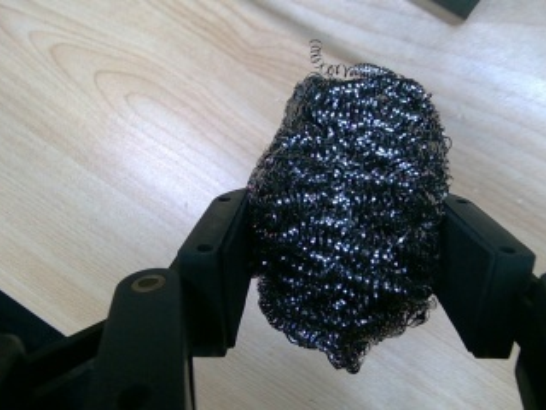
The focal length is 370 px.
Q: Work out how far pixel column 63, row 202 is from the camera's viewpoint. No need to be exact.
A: 22 centimeters.
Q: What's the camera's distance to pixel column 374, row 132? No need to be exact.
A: 7 centimeters.
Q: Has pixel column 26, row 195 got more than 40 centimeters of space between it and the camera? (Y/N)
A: N.
